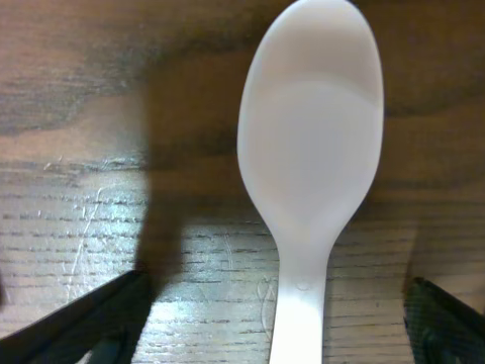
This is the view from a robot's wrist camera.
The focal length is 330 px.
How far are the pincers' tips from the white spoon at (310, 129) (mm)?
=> 51
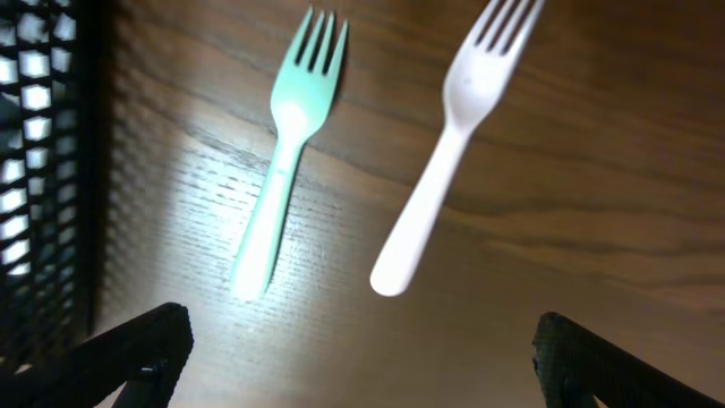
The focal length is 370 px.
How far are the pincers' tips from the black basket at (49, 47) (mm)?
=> 151
